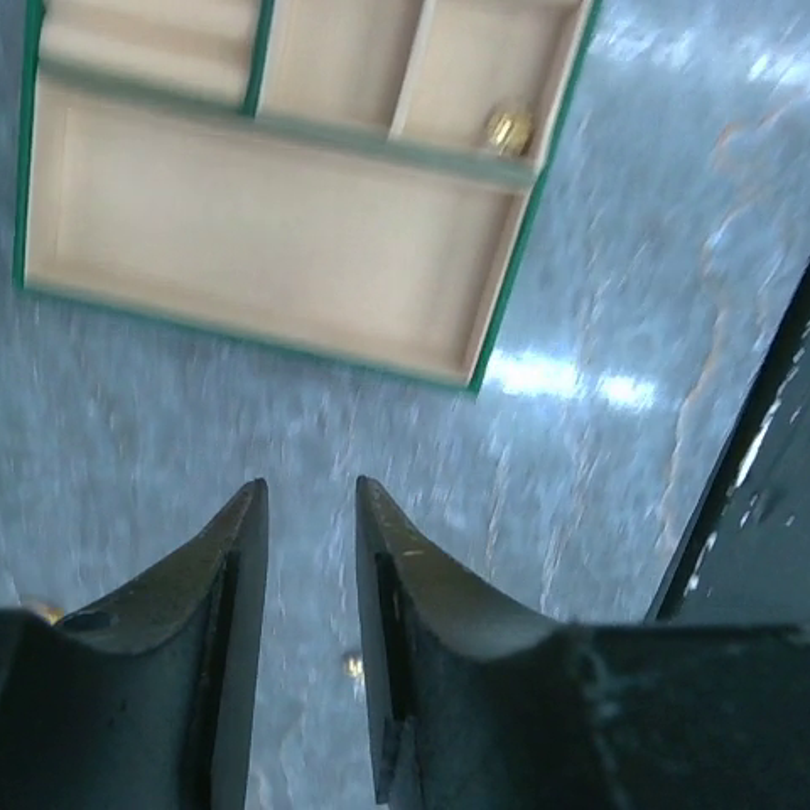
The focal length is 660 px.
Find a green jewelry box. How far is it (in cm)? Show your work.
Location: (304, 176)
Opposite edges: (20, 164), (539, 196)
Span in pixels = √((539 − 20)² + (196 − 164)²) = 520 px
Real span ≈ 15.5 cm
Distance from the camera = focal length × real span ÷ span in pixels = 660 × 15.5 ÷ 520 = 19.7 cm
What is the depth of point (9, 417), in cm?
25.6
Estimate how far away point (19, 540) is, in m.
0.276
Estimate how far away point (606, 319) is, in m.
0.223
